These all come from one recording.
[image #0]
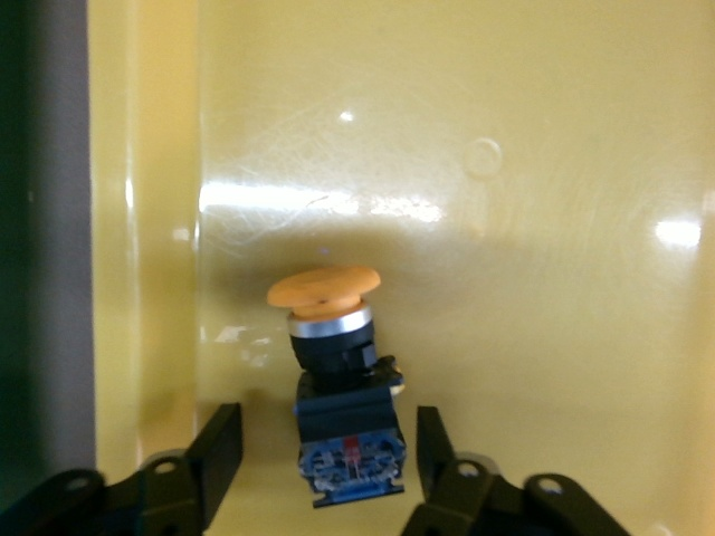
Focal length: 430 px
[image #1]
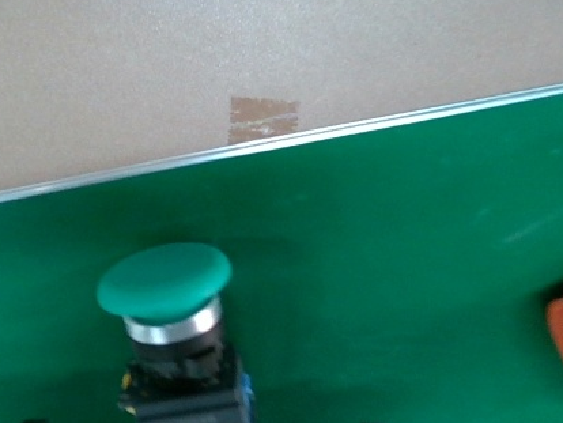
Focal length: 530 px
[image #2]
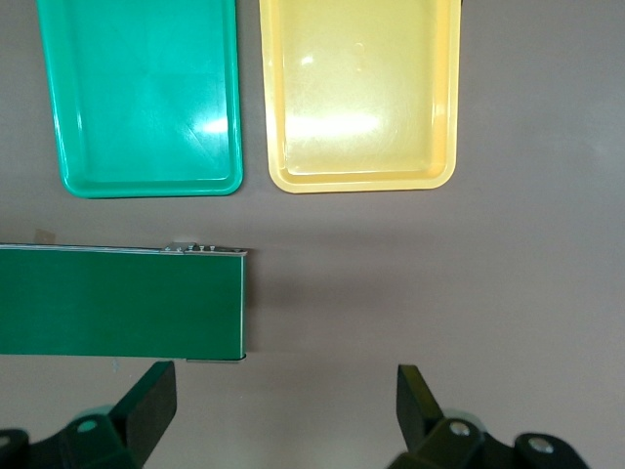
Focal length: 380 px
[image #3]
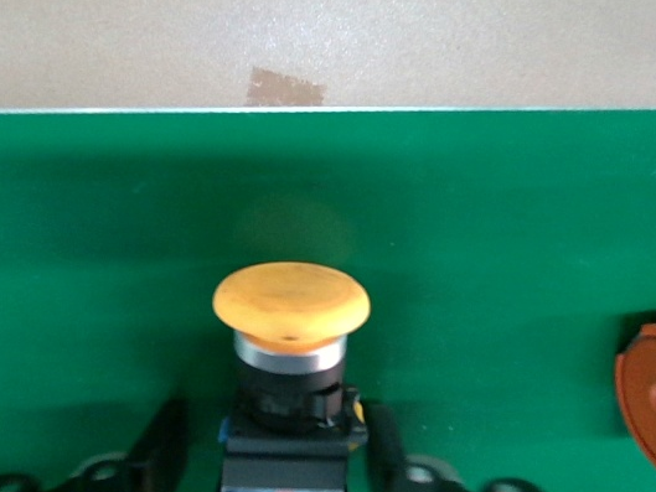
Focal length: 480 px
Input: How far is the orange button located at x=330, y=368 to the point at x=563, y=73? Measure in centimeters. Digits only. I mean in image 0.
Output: 14.2
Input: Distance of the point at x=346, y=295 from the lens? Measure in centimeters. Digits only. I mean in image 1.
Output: 17.3
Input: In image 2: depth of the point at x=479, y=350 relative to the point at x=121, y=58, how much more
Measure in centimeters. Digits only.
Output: 9.4
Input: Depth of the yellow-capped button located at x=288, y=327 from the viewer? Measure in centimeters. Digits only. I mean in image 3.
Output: 10.9
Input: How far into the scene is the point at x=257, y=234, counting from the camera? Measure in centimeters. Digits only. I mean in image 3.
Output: 13.0
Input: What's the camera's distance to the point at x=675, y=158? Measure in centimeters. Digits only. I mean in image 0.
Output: 17.1
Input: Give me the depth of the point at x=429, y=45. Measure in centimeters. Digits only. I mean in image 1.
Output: 22.9
